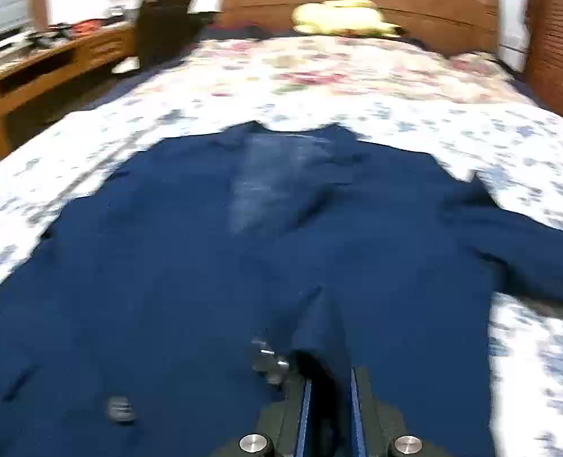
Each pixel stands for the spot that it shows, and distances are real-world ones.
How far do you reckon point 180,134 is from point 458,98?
About 62.2 cm apart.
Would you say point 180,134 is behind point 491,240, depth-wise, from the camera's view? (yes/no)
yes
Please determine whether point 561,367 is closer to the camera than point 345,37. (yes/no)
yes
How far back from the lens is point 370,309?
20.1 cm or so.
